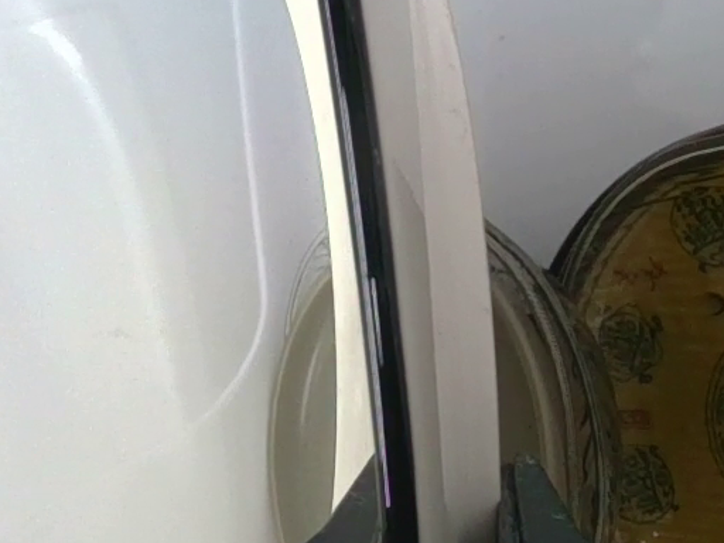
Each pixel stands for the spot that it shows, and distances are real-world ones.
How much distance lies between the point at (646, 9) and the point at (629, 127), point to point? Answer: 3.1cm
How much distance lies between the point at (645, 294) and the point at (655, 361), point to point? Answer: 1.7cm
How much distance lies between the point at (181, 314) and the point at (51, 198), point to point? Answer: 5.4cm
Range to the point at (629, 127)? Answer: 25.0cm
Range to the point at (645, 294)? Answer: 22.3cm
Estimate depth: the point at (181, 314). Answer: 31.3cm
is the point at (646, 9) nearer to camera compared to the point at (51, 198)
True or false? Answer: True
The point at (655, 361) — depth? Answer: 22.0cm
